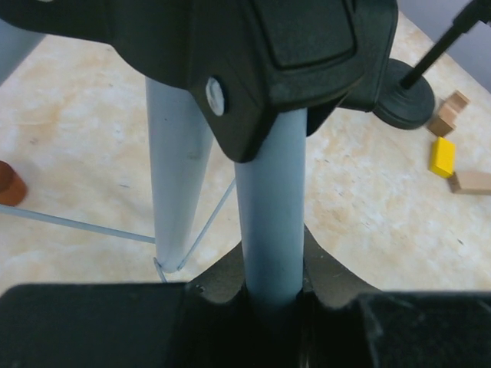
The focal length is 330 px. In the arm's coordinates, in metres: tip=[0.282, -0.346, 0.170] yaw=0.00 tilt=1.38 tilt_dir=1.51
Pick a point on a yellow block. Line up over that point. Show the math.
Yellow block: at (442, 160)
Going straight down, the gripper lands at: (224, 291)
Offset right in the picture ≈ 0.257 m
Offset up in the picture ≈ 0.172 m
Picture right, in the arm's axes = (cos(yaw), sin(yaw)) = (cos(0.00), sin(0.00)) = (1.000, 0.000)
Picture up, in the arm's axes = (-sin(yaw), cos(yaw)) = (0.000, 1.000)
Move = offset right · picture right + offset up · picture up = 0.257 · (1.000, 0.000) + 0.172 · (0.000, 1.000) = (0.257, 0.172) m
Target = tip + move = (0.282, -0.346) + (0.257, 0.172) = (0.539, -0.174) m
Distance to move = √(0.257² + 0.172²) = 0.309 m
Lined up before the move (within 0.02 m)? 0.309 ≥ 0.02, so no
